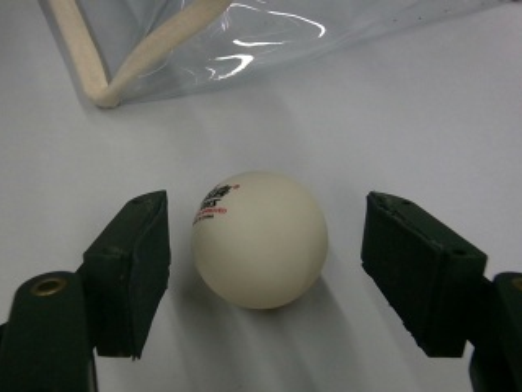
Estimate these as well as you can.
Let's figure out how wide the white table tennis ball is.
4 cm
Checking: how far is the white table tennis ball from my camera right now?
9 cm
